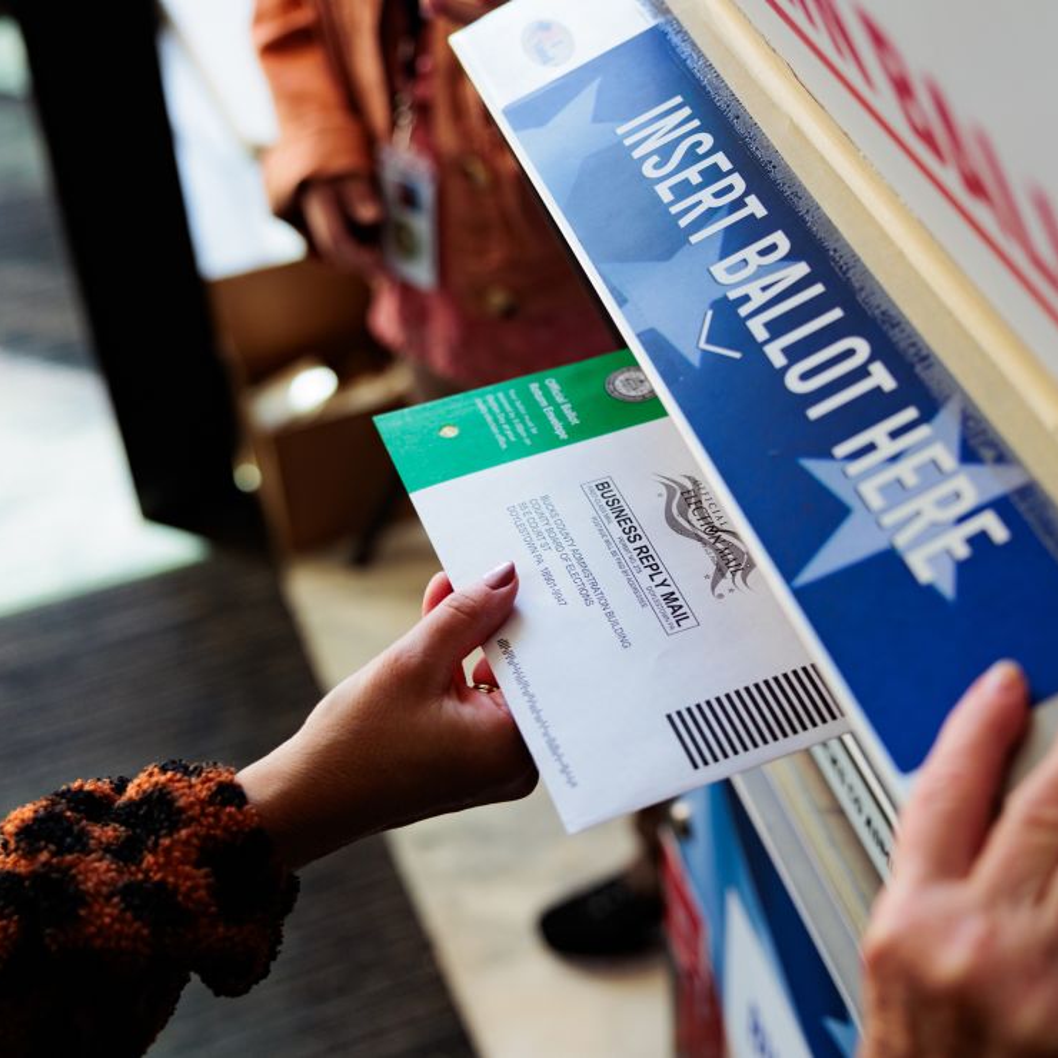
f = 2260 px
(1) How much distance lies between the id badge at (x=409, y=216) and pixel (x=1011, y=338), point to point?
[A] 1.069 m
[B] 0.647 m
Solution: B
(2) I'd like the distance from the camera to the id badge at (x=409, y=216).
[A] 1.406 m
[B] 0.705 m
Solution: A
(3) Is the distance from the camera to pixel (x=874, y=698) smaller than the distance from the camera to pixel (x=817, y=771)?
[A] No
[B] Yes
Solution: B
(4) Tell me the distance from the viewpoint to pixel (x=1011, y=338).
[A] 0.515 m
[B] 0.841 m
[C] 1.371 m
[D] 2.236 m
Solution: B
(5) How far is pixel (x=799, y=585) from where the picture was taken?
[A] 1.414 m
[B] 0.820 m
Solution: B
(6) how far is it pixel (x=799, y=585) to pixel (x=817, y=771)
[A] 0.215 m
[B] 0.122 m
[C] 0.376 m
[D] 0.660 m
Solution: A
